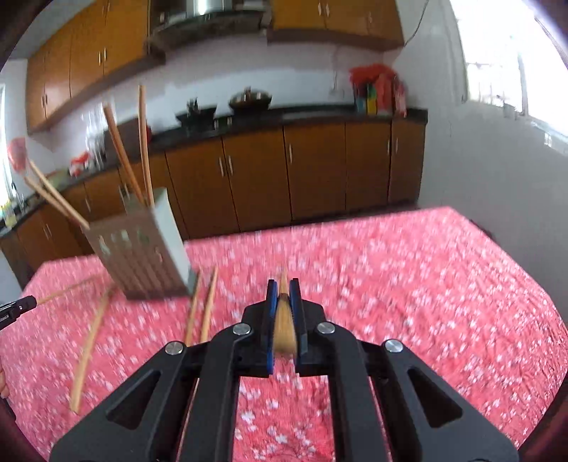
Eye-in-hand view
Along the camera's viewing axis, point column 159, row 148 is 1.2 m out.
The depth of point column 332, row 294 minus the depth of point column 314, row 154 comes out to -1.1 m.
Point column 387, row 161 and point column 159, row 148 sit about 1.6 m from each other.
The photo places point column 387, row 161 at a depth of 1.5 m.
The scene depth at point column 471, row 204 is 1.1 m.
